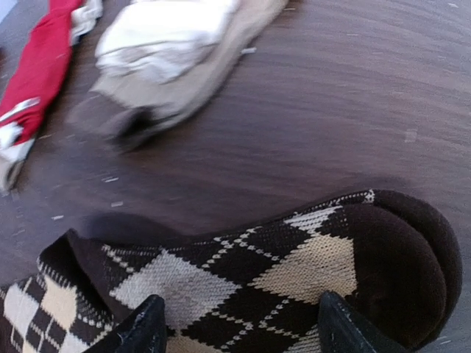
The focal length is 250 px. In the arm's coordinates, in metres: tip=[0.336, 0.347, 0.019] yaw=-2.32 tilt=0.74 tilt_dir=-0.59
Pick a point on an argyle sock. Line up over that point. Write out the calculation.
Argyle sock: at (241, 290)
Going straight down, the gripper lands at: (243, 308)
Error right in the image ≈ 0.000 m
Error up in the image ≈ 0.008 m
Image right, in the arm's axes = (cos(yaw), sin(yaw)) = (cos(-2.32), sin(-2.32)) = (-0.681, -0.732)
Image up, in the arm's axes = (-sin(yaw), cos(yaw)) = (0.732, -0.681)
Move = error right × image right + error up × image up = 0.000 × (-0.681, -0.732) + 0.008 × (0.732, -0.681) = (0.006, -0.005) m
Target = tip + move = (0.336, 0.347) + (0.006, -0.005) = (0.342, 0.342) m
Length of the move = √(0.006² + (-0.005)²) = 0.008 m
Lined up before moving (within 0.02 m)? 0.008 < 0.02, so yes
